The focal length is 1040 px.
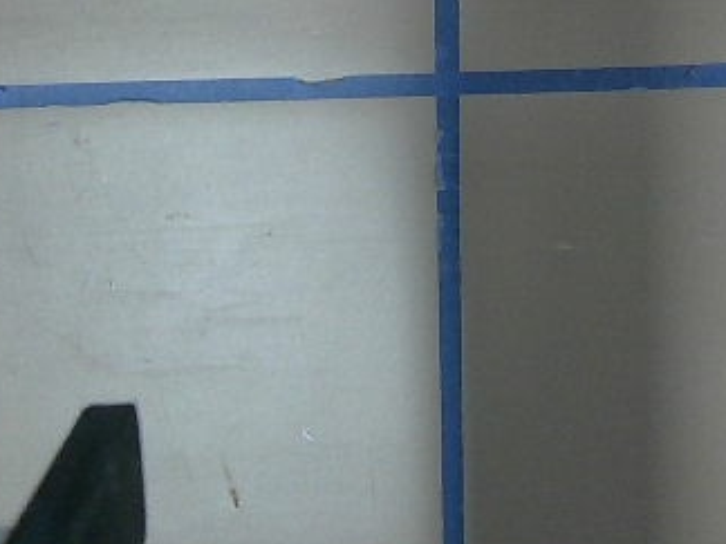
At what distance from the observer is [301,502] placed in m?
0.484

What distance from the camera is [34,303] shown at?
0.462 m

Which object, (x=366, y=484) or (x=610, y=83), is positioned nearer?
(x=610, y=83)

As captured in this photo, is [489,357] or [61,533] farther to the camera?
[489,357]

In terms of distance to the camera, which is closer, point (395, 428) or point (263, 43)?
point (263, 43)

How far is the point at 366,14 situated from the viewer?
0.424 metres

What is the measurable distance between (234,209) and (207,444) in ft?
0.359

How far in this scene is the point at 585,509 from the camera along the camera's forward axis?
0.478 metres

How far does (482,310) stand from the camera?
0.456 metres

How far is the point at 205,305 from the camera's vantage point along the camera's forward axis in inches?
18.12

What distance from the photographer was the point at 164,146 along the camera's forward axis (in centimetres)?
44.2

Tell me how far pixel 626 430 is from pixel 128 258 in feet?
0.761

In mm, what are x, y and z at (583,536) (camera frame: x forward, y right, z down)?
(482, 100, 119)

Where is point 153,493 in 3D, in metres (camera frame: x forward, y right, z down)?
(0.485, -0.096, 0.101)

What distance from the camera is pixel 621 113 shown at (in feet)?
1.416

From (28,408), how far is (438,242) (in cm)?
19.9

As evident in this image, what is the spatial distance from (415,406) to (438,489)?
0.134 ft

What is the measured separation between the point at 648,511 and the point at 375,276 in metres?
0.163

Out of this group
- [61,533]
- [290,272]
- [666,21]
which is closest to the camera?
[61,533]

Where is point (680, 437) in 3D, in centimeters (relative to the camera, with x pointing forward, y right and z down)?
(46.6, 14.0, 7.3)

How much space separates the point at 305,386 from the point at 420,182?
105mm

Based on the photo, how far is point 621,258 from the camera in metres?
0.448

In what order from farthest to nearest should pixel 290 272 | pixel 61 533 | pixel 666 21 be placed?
pixel 290 272 → pixel 666 21 → pixel 61 533
